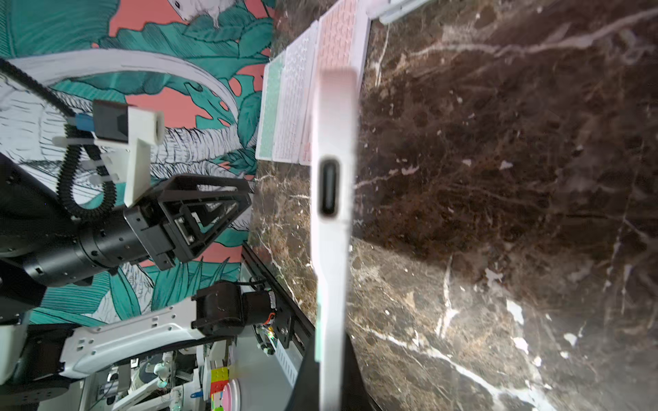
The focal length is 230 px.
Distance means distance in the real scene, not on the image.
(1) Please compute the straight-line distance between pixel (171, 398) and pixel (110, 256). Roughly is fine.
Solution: 1.21 meters
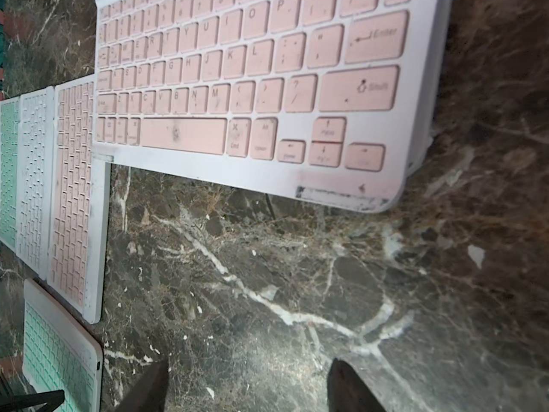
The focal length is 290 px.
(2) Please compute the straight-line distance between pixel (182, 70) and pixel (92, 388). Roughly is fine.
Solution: 0.33 meters
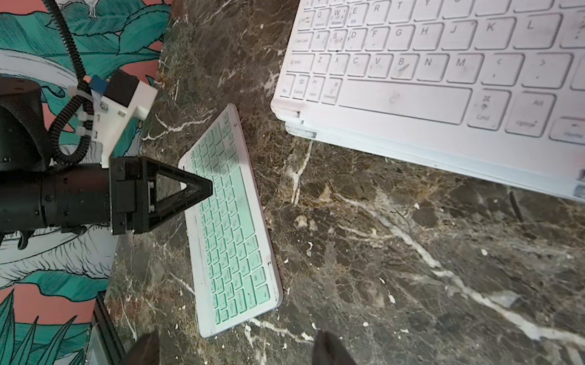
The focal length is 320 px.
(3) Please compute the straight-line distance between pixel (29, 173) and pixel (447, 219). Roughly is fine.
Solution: 0.32 meters
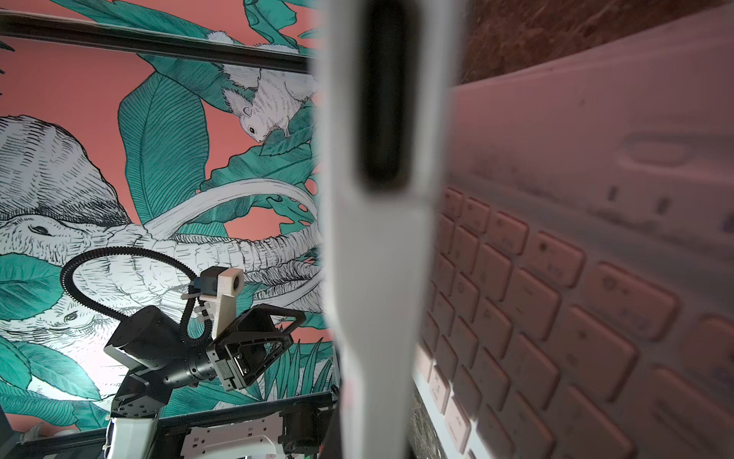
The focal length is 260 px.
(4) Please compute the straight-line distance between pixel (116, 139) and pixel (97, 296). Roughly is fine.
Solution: 0.39 meters
